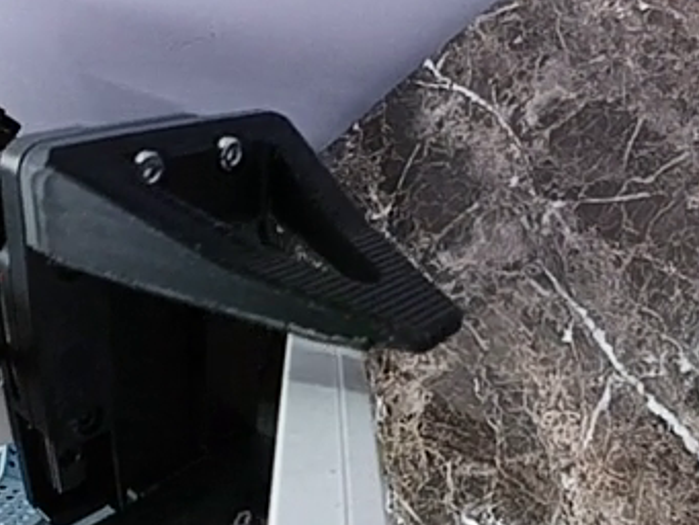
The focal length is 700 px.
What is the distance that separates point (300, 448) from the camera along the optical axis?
10.1cm

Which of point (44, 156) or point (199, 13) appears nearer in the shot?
point (44, 156)

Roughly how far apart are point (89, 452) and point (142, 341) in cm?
3.2

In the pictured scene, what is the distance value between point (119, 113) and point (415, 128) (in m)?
0.26

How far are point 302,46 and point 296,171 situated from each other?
1.543 feet

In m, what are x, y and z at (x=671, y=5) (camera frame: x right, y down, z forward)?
(0.220, -0.179, 0.428)

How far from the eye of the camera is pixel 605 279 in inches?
14.61

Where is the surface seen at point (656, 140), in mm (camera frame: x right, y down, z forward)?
(183, -75, 389)

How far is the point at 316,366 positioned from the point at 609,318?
0.893 feet

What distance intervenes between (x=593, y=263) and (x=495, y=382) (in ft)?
0.29

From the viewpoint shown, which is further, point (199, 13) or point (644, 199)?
point (199, 13)

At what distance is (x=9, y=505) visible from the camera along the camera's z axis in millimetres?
634

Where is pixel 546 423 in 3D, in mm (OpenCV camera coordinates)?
(104, 83, 353)

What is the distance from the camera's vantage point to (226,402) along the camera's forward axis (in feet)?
0.61

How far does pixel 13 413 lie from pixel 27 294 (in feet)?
0.12

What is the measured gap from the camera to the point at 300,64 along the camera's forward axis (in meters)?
0.59

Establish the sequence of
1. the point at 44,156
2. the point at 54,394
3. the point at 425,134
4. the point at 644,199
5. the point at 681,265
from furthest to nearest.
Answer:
the point at 425,134 → the point at 644,199 → the point at 681,265 → the point at 54,394 → the point at 44,156

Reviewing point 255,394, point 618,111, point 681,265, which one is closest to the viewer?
point 255,394

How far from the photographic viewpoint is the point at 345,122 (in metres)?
0.64

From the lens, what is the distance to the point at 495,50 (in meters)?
0.53

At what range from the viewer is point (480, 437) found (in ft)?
1.23

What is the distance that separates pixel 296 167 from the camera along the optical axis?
14.8cm

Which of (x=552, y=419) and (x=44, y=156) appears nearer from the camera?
(x=44, y=156)
